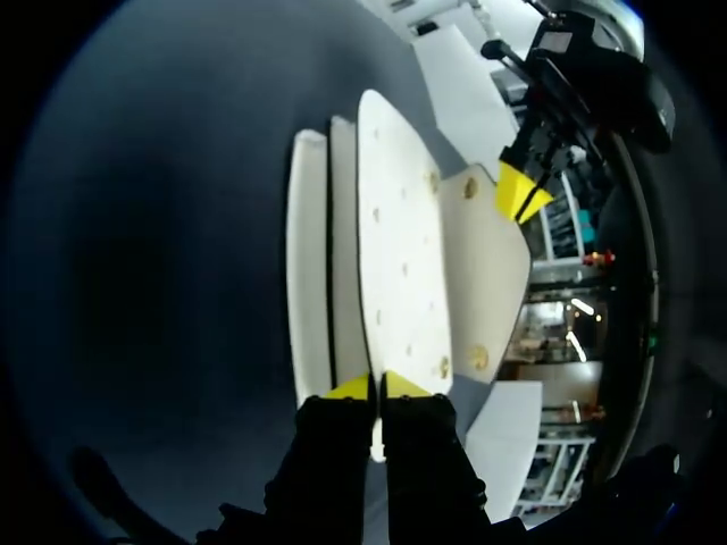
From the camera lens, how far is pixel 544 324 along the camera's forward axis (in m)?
3.009

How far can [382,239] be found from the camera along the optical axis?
0.384 ft

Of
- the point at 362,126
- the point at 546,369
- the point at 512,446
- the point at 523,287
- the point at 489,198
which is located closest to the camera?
the point at 362,126

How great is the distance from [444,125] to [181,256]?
18.74 inches

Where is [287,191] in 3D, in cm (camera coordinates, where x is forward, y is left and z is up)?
(13.8, 5.5, 5.8)

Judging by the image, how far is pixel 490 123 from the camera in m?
0.357

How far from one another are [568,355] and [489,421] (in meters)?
3.650

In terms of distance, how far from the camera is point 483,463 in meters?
0.343

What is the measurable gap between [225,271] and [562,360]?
13.609 ft

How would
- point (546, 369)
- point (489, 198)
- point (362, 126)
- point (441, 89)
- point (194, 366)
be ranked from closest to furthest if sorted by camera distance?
point (194, 366) < point (362, 126) < point (489, 198) < point (441, 89) < point (546, 369)

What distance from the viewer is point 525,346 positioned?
3.254 metres

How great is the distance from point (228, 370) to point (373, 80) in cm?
33.9

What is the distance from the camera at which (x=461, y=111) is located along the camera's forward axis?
351mm

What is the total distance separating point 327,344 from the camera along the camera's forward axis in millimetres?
138

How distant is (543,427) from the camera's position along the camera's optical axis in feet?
6.120

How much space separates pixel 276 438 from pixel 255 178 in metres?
0.155

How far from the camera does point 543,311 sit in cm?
302.3

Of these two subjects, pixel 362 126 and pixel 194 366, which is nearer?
pixel 194 366

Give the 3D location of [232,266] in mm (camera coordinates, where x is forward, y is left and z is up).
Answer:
(109, 74, 8)

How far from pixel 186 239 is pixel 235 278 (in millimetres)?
34

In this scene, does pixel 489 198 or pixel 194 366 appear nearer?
pixel 194 366

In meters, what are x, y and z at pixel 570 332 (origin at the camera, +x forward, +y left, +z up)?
(2.718, -2.953, -0.746)

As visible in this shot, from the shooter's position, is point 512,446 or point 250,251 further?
point 512,446
